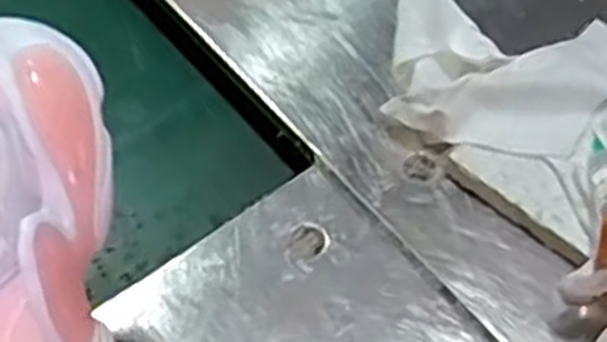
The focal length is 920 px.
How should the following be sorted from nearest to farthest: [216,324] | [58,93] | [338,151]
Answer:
[58,93] → [216,324] → [338,151]

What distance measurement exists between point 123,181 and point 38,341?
201 mm

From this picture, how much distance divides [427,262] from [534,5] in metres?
0.194

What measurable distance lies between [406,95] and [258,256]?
0.358 ft

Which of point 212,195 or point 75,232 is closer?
point 75,232

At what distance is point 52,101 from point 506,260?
0.231 m

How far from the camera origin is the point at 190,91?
54.7cm

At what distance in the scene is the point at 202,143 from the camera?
1.745ft

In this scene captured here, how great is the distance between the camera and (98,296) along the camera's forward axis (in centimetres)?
48.0

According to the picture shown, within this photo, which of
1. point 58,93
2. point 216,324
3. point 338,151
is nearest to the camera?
point 58,93

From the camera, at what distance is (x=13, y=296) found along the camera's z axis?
0.312 m

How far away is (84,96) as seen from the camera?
1.082 feet

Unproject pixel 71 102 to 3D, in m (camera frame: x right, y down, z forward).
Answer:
(-0.079, -0.024, 0.329)

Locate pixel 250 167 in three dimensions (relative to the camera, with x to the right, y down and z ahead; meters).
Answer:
(-0.029, -0.002, 0.524)

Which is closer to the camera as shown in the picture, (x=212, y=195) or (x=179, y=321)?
(x=179, y=321)

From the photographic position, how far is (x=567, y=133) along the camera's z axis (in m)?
0.464

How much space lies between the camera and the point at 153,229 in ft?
1.645

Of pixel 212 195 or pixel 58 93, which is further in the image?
pixel 212 195

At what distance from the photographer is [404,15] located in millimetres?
514

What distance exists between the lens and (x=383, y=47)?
1.694 ft

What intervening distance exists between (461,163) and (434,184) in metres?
0.020

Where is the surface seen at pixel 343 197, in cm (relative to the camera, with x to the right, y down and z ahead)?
(2.1, 1.3, 46.8)

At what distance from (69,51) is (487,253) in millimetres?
223
